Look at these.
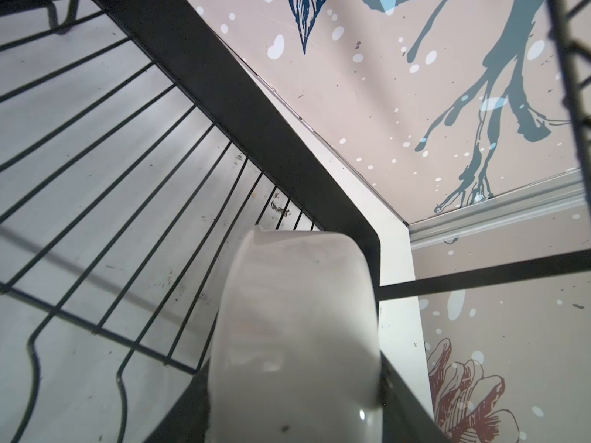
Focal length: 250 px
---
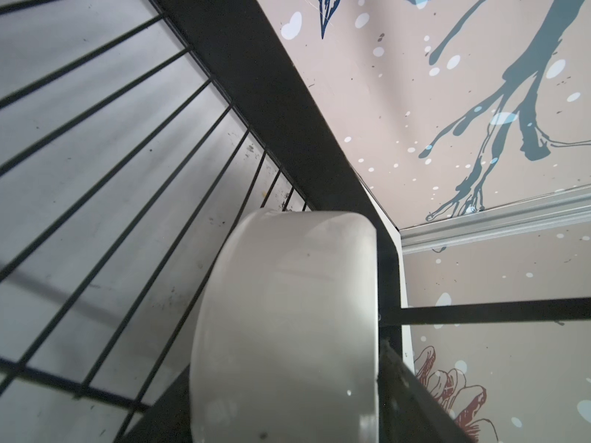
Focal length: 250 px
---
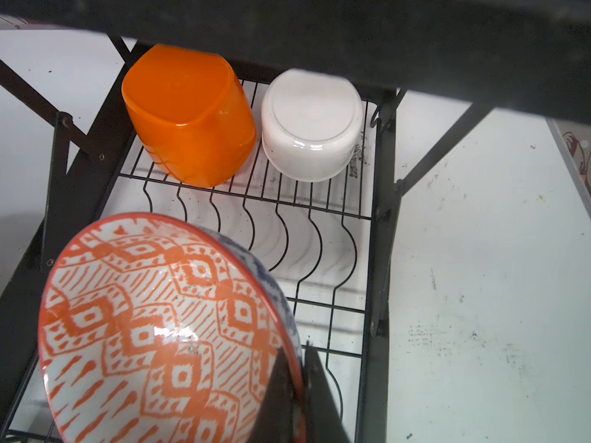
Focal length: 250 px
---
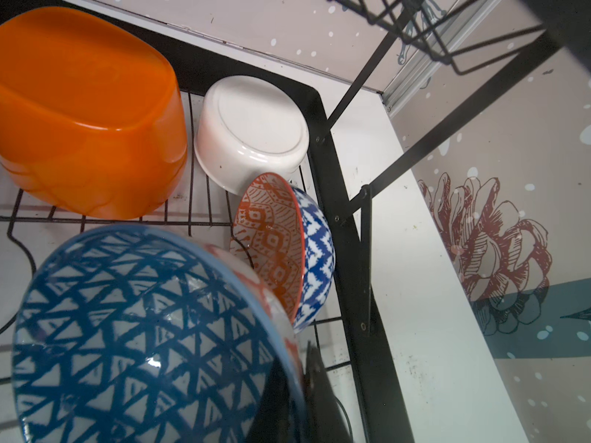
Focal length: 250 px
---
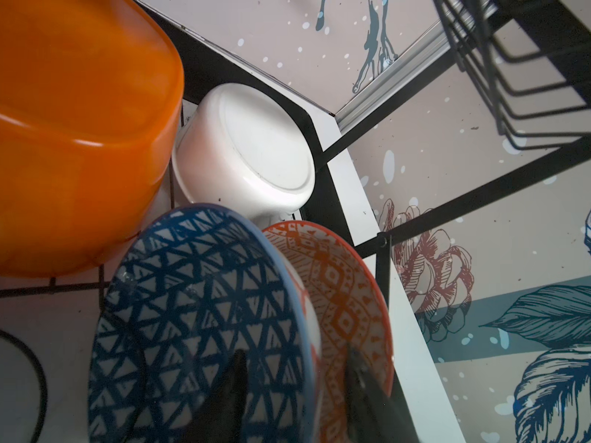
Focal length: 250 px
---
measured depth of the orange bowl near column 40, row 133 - 67 millimetres
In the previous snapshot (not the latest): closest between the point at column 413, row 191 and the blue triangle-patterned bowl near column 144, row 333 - the blue triangle-patterned bowl near column 144, row 333
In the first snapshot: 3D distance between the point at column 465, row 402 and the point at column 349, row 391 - 474 millimetres
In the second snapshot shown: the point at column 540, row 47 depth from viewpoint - 266 millimetres
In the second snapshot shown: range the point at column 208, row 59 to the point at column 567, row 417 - 559 millimetres
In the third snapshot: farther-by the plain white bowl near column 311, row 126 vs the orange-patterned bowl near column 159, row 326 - 97 millimetres
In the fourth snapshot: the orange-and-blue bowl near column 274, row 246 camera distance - 228 millimetres
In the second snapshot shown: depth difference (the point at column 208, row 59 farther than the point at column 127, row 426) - 57 millimetres
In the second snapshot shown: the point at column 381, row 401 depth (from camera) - 90 millimetres
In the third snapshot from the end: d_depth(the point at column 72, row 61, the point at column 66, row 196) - 127 millimetres
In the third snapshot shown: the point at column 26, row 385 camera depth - 208 millimetres
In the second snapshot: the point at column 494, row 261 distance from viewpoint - 456 millimetres
